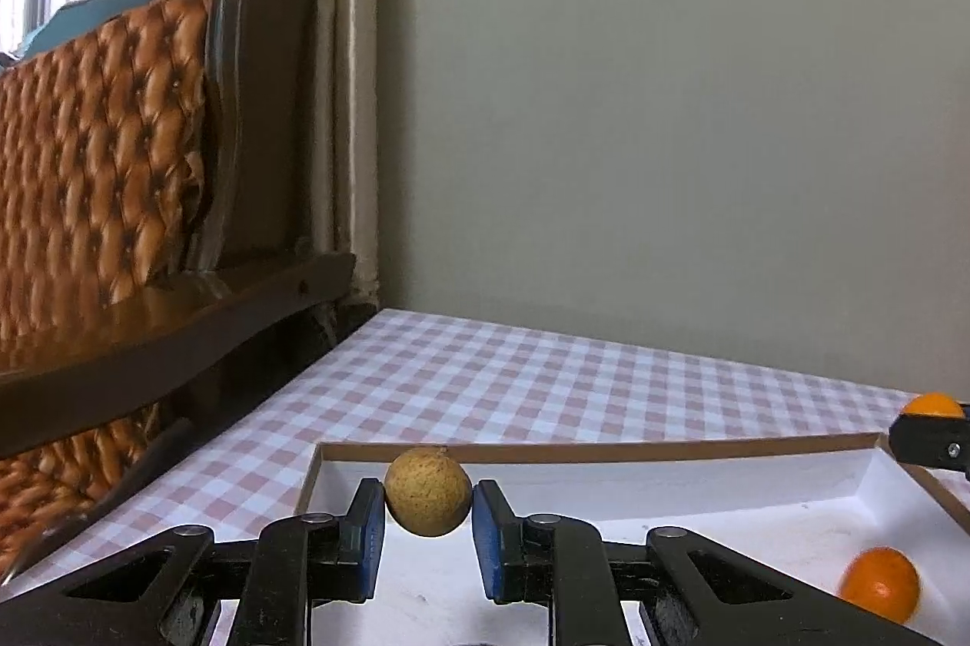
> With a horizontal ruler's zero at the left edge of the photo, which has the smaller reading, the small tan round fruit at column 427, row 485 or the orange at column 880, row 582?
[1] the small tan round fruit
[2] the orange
1
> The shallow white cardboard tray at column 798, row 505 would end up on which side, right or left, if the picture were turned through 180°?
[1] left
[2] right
1
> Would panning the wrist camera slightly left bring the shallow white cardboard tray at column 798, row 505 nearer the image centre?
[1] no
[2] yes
1
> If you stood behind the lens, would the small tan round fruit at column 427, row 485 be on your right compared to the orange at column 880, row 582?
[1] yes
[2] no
2
